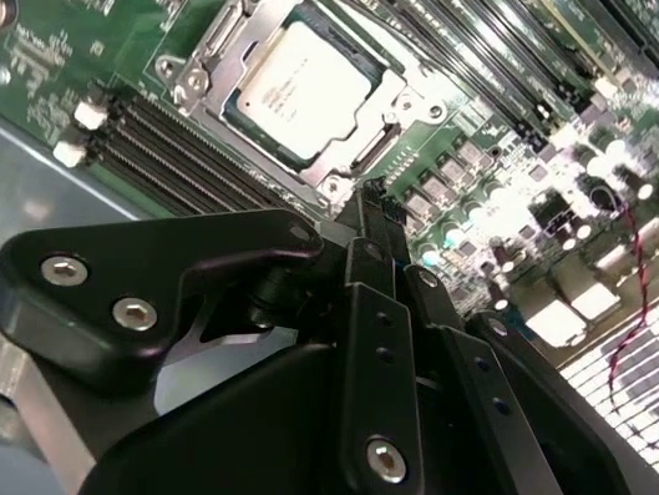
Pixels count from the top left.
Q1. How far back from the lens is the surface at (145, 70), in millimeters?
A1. 197 millimeters

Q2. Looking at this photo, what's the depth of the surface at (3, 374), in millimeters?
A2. 73 millimeters

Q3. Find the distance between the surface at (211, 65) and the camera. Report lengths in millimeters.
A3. 190 millimeters

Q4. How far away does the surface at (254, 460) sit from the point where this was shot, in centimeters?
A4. 6.4 centimeters

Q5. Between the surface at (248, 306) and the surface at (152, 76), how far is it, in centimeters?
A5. 13.4 centimeters

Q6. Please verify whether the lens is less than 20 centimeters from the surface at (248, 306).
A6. yes

